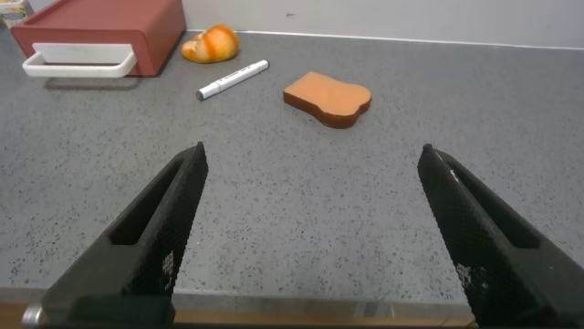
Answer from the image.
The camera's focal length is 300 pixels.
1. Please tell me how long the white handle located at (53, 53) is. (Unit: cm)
15.7
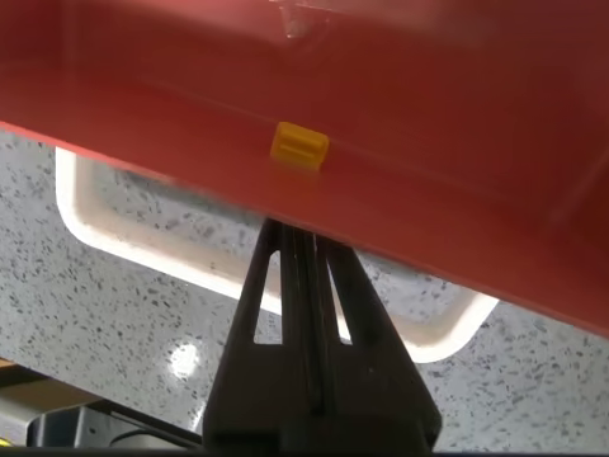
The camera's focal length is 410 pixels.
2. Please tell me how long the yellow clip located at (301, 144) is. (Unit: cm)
1.6
